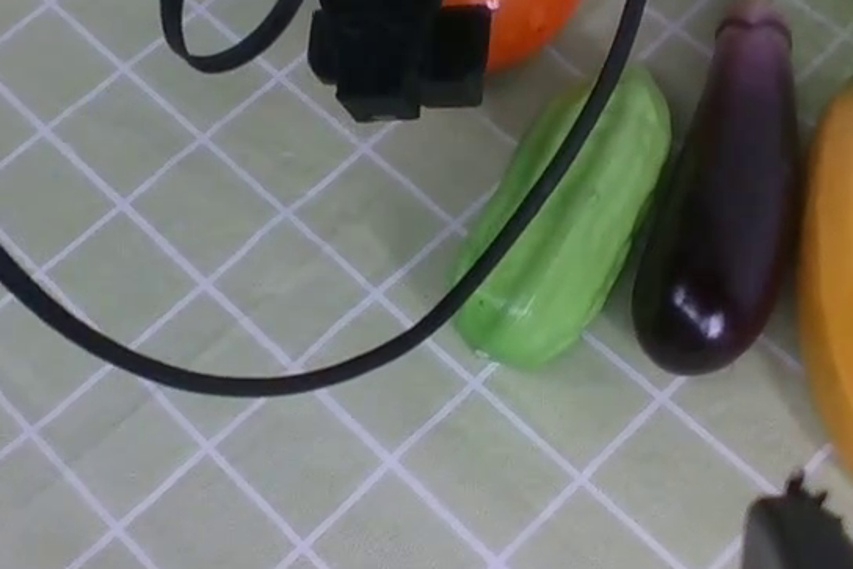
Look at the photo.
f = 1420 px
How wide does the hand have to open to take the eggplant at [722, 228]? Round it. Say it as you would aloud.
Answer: four centimetres
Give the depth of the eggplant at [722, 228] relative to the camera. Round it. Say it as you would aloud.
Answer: forty-six centimetres
